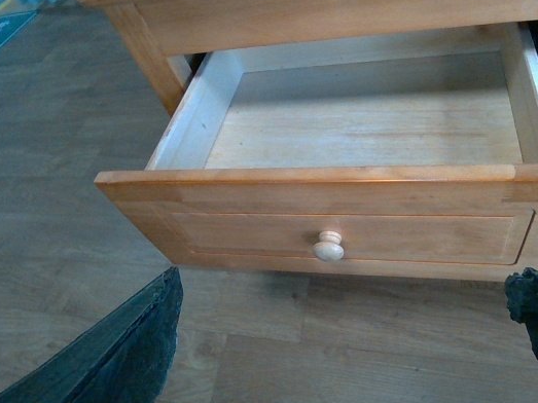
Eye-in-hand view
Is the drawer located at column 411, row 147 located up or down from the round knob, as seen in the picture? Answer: up
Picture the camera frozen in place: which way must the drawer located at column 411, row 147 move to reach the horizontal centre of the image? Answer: left
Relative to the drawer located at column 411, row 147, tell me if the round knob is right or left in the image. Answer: left
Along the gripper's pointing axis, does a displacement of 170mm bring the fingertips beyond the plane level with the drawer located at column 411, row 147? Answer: Nope
